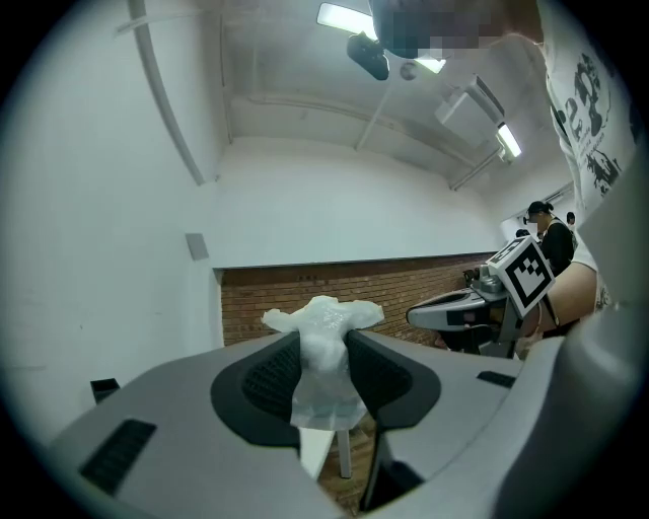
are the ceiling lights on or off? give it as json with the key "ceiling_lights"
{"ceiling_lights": "on"}
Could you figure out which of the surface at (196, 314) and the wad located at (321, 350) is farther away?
It would be the surface at (196, 314).
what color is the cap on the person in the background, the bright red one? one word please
black
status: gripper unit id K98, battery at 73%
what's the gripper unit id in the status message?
it's K98
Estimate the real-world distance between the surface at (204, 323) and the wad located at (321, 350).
Looks like 4.9 ft.
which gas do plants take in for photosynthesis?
carbon dioxide
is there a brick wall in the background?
yes, there's a brick section along the lower part of the back wall.
